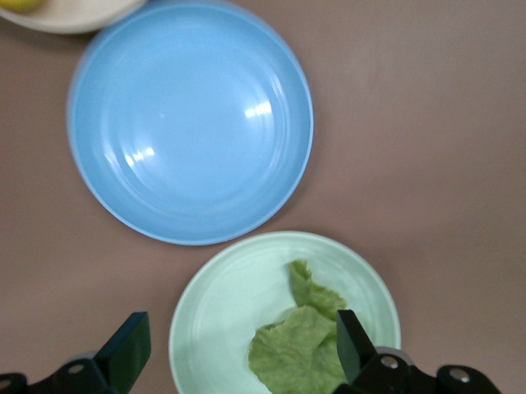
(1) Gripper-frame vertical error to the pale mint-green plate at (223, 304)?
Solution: 39 mm down
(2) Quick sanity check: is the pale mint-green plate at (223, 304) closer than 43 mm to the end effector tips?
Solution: no
